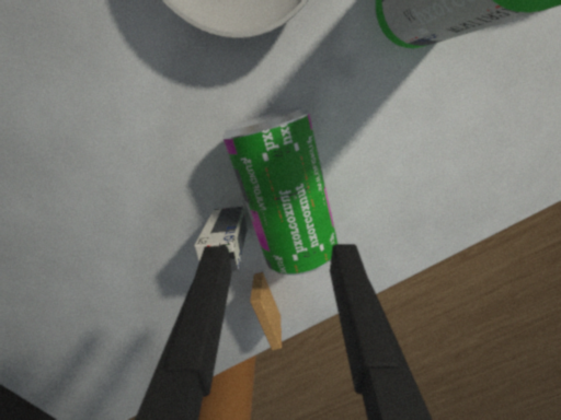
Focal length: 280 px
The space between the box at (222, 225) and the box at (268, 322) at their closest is 5.2 centimetres.
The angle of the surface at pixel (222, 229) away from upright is 0 deg.
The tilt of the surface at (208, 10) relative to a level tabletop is 38 deg.
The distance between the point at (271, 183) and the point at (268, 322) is 14.7 centimetres.
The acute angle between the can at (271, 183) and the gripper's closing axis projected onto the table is 75 deg.
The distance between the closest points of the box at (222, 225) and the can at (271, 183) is 1.1 centimetres.
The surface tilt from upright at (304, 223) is 73 deg.
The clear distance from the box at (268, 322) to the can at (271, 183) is 3.5 centimetres.
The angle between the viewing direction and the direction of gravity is 23 deg.
